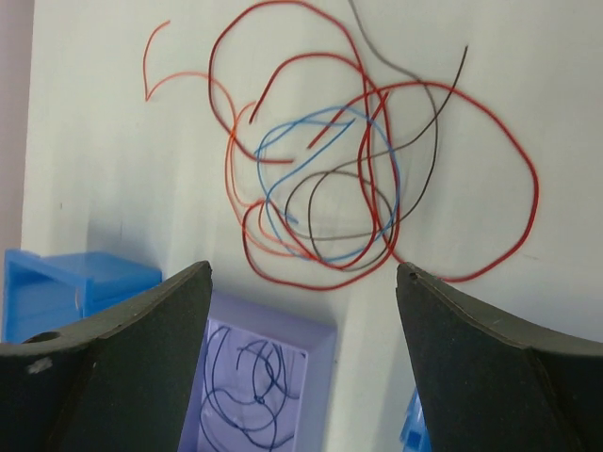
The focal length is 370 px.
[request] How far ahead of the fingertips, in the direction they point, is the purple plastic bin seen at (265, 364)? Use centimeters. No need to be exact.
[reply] 6 centimeters.
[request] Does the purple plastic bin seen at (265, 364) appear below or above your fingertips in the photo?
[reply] The purple plastic bin seen at (265, 364) appears below the fingertips in the photo.
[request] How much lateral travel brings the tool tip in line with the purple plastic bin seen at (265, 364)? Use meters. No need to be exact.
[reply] 0.04 meters left or so.
